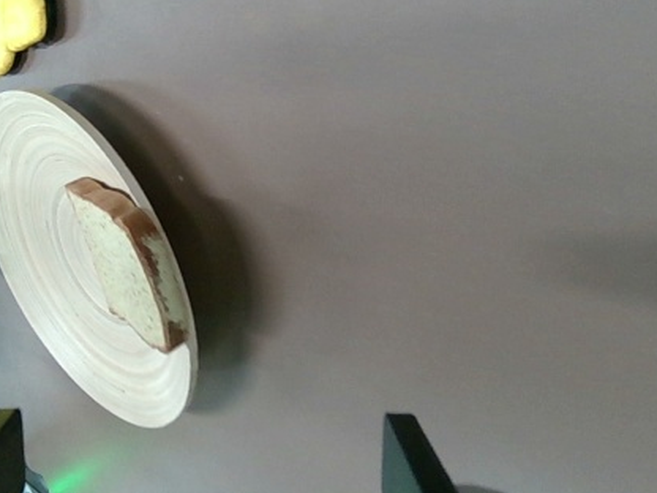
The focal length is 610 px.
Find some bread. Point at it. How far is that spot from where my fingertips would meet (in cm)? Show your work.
Where the fingertips would meet: pixel (208, 425), depth ≈ 16.4 cm
Bread: pixel (130, 252), depth ≈ 37.2 cm
Forward = object depth - fingertip depth = 37.2 - 16.4 = 20.8 cm
Right of the fingertips ≈ -6.1 cm
Down from the fingertips ≈ -3.0 cm
Distance = √(forward² + right² + down²) = √(20.8² + (-6.1)² + (-3.0)²) = 21.9 cm
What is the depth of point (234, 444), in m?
0.503
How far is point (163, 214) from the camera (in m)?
0.450
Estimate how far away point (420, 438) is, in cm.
13.3
